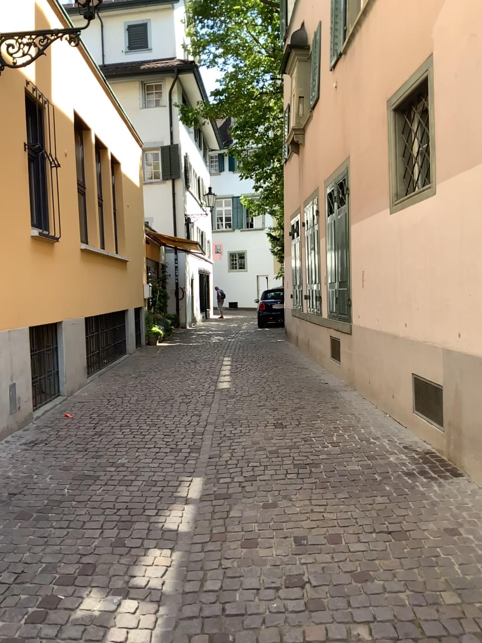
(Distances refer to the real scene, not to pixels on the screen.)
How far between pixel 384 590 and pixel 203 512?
1.33 meters

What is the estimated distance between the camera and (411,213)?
473 centimetres

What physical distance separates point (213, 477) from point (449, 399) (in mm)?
1927

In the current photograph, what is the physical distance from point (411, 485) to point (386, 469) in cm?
33

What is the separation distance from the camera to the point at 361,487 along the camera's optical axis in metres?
3.72

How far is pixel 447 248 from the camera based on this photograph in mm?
4105

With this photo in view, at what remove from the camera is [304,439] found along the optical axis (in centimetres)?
489

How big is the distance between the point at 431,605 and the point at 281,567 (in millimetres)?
747

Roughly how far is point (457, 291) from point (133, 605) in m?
3.01

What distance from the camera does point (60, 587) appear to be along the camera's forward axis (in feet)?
8.66

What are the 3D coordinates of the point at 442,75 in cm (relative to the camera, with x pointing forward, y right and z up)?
(400, 150, 183)

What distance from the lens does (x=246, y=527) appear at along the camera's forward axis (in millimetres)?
3225

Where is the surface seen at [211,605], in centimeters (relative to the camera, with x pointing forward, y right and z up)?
(248, -14, -133)

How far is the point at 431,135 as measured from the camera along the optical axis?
423 cm

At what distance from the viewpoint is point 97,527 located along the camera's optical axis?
3.26m

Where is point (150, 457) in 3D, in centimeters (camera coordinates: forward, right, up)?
(455, -78, -117)

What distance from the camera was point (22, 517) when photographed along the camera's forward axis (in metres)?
3.40
